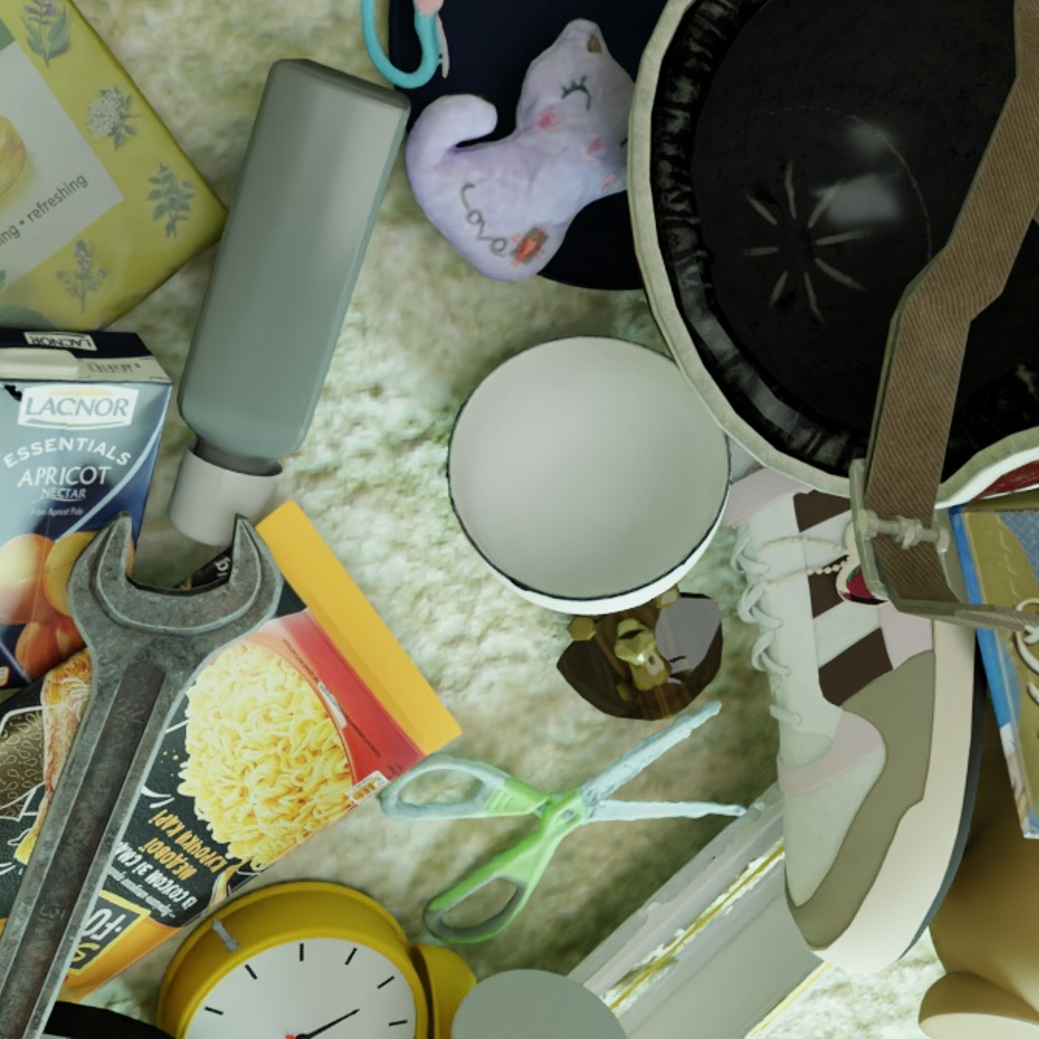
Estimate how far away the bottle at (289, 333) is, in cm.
51.2
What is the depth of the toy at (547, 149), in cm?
54.1
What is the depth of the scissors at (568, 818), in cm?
65.4
